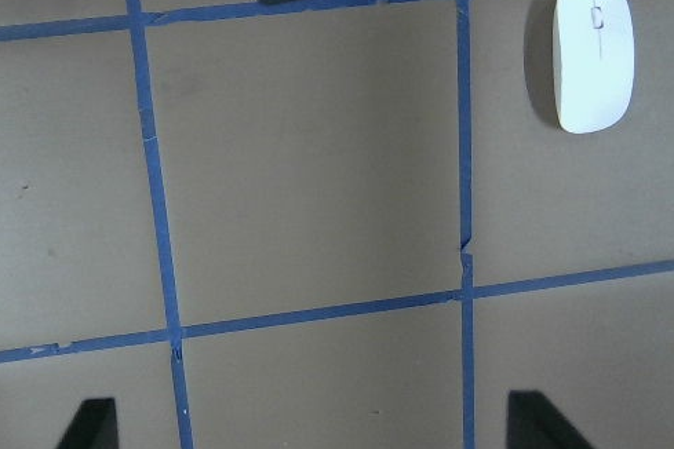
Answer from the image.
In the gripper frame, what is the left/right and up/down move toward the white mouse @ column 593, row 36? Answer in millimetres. right 230 mm / up 126 mm
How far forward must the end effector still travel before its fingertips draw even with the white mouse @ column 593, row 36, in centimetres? 32.3 cm
